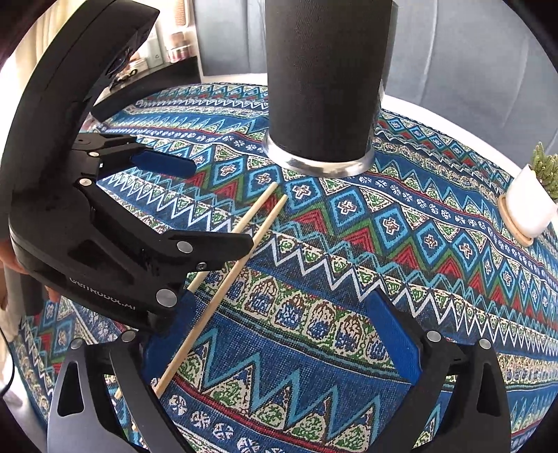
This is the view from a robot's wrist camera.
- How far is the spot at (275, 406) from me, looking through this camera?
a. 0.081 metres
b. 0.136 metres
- a.
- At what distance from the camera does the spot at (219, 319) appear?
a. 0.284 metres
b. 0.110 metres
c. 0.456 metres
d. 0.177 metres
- b.
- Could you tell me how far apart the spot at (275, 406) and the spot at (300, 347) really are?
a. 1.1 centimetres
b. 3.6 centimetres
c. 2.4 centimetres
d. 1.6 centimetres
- b.
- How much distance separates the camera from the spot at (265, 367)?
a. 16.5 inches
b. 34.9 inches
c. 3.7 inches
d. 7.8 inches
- c.
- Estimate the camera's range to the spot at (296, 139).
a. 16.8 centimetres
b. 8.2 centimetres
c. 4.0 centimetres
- a.
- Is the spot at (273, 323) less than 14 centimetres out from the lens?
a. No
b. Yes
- b.
